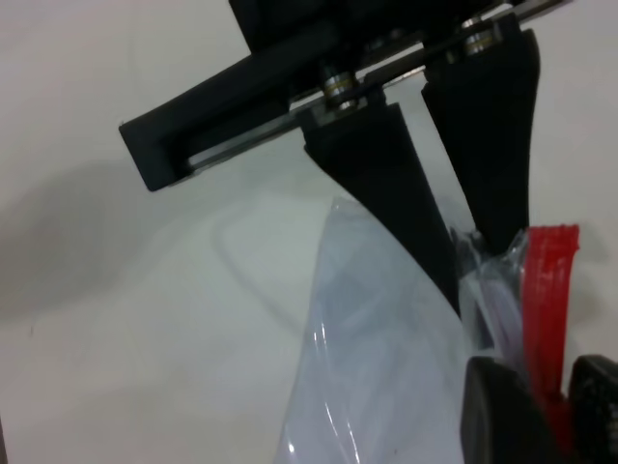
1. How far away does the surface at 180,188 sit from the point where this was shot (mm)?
432 millimetres.
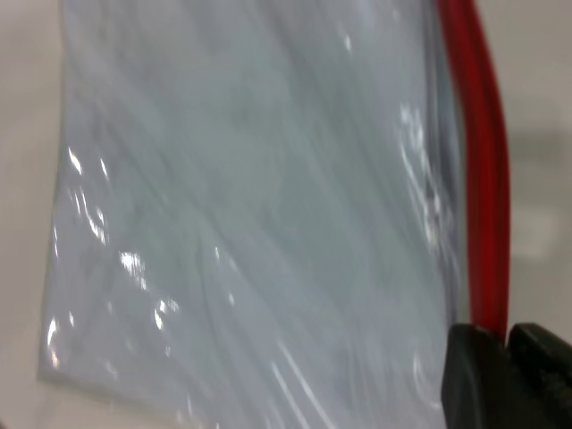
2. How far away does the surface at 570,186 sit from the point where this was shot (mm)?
212 millimetres.
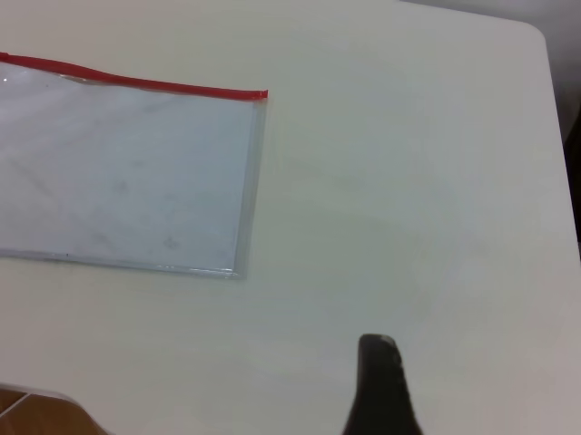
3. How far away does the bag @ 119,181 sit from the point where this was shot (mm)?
551 millimetres.
